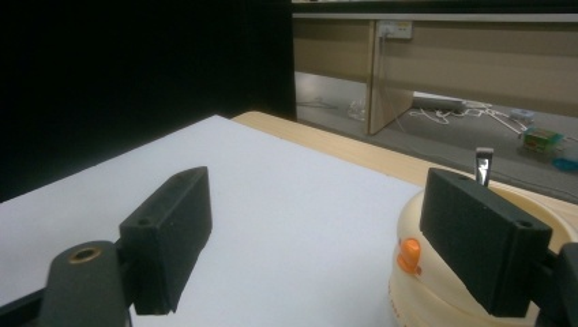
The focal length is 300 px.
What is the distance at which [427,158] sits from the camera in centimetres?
168.1

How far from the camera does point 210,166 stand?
1.502 ft

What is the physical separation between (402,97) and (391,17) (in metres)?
0.74

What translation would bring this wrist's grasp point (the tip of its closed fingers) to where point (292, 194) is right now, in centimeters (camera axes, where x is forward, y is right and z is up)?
(27.3, -0.4, -3.3)

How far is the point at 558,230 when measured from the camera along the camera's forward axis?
17.9 cm

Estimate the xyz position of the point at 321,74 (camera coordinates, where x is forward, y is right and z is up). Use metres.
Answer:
(2.040, 0.223, 0.615)

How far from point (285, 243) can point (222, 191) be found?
131mm

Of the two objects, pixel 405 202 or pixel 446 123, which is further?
pixel 446 123

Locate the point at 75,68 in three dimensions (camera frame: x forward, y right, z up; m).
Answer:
(0.756, -0.548, 0.244)

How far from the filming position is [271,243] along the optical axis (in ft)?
1.04

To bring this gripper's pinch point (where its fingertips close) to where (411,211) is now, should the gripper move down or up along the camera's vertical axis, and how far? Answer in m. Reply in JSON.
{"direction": "down", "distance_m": 0.026}

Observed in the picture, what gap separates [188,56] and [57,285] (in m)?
1.13

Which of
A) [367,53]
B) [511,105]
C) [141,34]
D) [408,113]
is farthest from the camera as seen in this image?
[408,113]

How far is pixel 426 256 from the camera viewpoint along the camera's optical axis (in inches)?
6.80

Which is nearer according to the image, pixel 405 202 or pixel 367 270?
pixel 367 270

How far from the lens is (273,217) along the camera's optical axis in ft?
1.15

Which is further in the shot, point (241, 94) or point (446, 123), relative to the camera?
point (446, 123)

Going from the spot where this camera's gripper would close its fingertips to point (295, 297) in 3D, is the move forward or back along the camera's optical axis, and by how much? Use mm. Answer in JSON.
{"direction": "forward", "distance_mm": 148}

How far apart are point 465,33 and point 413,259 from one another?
1.63 metres

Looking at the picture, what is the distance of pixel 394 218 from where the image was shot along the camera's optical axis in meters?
0.33

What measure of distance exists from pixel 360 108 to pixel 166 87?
1615 mm

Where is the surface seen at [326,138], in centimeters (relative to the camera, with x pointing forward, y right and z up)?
(55.3, 7.1, 4.7)

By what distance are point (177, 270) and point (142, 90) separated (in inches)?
39.30

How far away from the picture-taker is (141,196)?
15.92 inches

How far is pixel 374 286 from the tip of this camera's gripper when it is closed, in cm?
19.5

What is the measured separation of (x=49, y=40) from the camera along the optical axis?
27.33 inches

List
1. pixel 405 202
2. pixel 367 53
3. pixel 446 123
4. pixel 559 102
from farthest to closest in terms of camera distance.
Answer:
pixel 446 123 > pixel 367 53 > pixel 559 102 > pixel 405 202
